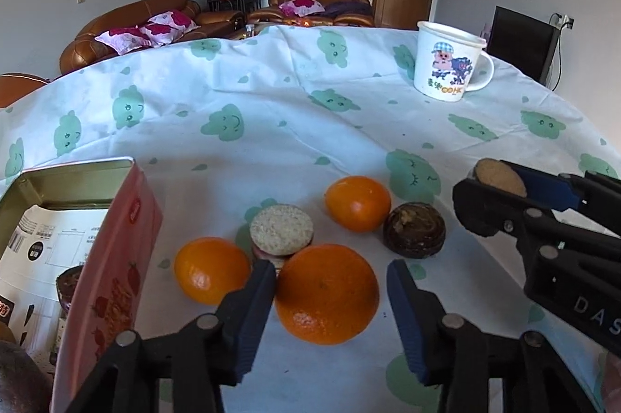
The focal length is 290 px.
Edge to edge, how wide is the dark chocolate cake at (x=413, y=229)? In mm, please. Approximately 39 mm.
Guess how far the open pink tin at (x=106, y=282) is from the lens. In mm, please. Approximately 99 mm.
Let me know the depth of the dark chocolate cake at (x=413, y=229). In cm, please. Its depth is about 15.8 cm.
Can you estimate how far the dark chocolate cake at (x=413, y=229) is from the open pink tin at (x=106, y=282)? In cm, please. approx 16.6 cm
